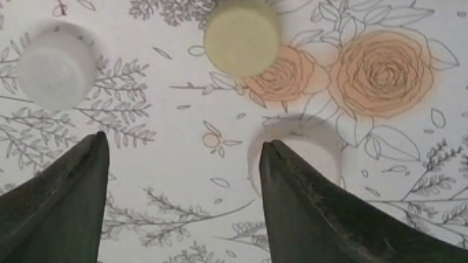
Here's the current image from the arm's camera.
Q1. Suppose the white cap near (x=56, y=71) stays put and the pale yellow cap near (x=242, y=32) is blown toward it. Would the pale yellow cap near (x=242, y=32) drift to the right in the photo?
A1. No.

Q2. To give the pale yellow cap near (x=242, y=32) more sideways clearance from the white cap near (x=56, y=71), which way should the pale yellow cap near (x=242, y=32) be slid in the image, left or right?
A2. Right.

